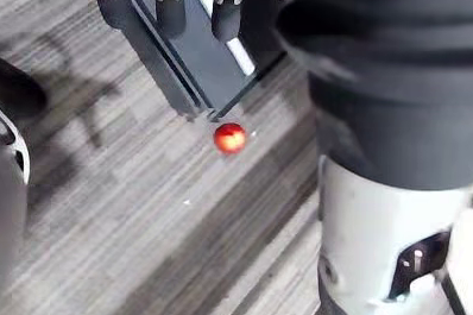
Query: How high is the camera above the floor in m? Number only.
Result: 0.625
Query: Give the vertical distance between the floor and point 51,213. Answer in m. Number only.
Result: 0.000
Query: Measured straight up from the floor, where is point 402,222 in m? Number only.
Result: 0.572
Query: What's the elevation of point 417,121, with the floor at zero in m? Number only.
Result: 0.583
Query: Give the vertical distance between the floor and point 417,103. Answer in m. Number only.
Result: 0.584
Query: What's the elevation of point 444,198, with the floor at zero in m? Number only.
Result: 0.579
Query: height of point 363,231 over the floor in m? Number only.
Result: 0.564
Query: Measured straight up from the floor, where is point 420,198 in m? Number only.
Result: 0.577
